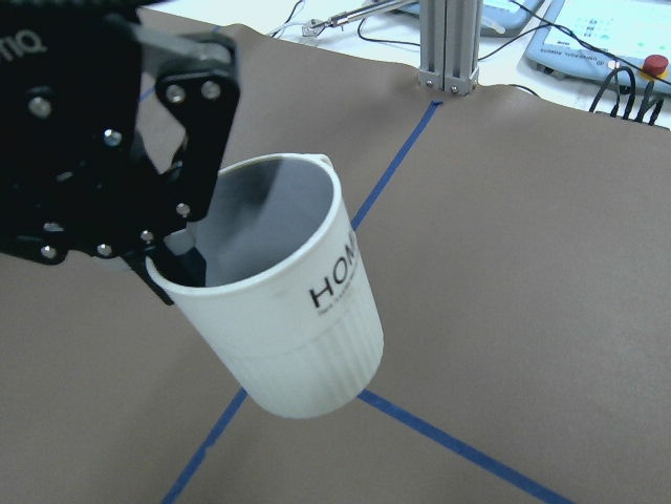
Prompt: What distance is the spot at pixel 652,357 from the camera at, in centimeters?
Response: I'd say 38.9 centimeters.

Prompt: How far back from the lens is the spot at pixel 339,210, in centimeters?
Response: It's 19.3 centimeters away.

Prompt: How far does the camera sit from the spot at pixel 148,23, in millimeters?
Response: About 825 millimeters from the camera.

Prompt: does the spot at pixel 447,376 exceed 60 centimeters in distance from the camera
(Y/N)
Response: N.

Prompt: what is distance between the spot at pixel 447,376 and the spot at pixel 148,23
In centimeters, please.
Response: roughly 76.6 centimeters

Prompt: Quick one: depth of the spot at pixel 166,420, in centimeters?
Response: That's 42.4 centimeters.

